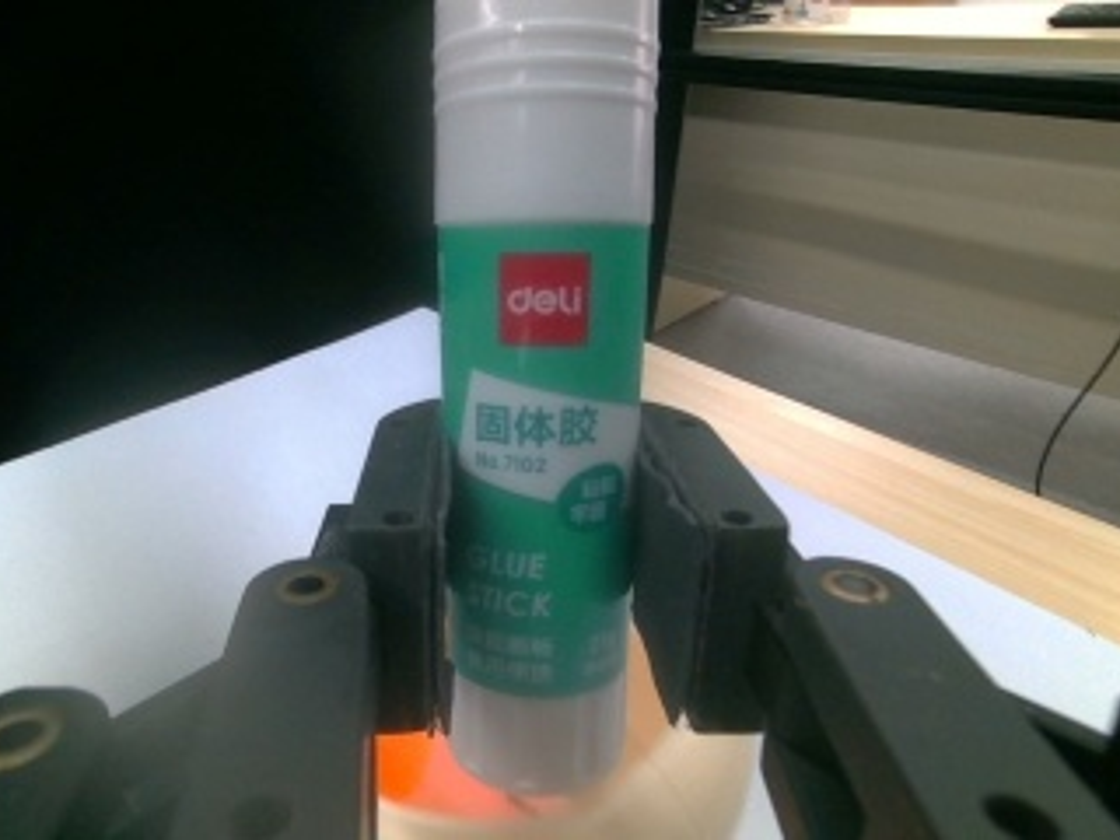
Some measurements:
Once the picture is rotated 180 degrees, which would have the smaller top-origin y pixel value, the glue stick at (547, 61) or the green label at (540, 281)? the green label
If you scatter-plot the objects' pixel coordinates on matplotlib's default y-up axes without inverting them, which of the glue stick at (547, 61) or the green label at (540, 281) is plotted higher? the green label
